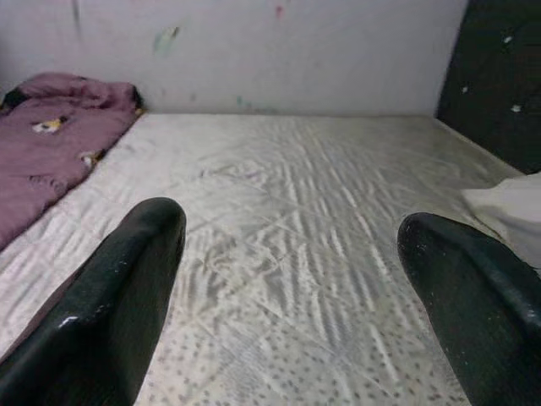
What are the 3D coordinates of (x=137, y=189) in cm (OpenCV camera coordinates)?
(-34.0, -3.6, 86.8)

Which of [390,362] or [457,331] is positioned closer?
[457,331]

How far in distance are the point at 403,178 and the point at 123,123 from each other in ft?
3.14

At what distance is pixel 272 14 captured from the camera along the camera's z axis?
125.9 centimetres

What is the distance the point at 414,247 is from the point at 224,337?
1.528ft

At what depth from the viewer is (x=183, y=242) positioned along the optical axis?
0.346ft

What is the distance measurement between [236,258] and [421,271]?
22.94 inches

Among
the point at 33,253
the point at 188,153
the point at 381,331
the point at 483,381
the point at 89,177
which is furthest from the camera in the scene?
the point at 188,153

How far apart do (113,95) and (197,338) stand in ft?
3.55

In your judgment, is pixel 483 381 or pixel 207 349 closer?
pixel 483 381

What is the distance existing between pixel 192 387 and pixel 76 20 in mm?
1335

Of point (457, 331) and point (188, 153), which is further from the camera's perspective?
point (188, 153)

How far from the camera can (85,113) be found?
1.24 metres

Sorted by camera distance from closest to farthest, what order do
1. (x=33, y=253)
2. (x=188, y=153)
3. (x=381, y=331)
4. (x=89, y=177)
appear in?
(x=381, y=331) → (x=33, y=253) → (x=89, y=177) → (x=188, y=153)

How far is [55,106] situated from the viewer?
4.099ft

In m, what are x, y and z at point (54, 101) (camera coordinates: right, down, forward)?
(-0.804, -0.379, 1.266)

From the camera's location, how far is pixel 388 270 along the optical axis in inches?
25.36

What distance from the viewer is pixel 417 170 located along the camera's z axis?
3.359 ft

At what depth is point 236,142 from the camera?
3.779ft

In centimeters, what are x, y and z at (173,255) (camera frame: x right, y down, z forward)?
(-2.7, 1.4, 9.4)

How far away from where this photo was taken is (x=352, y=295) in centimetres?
58.6

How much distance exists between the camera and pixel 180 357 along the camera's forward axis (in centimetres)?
47.8

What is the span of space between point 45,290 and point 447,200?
91.0 cm
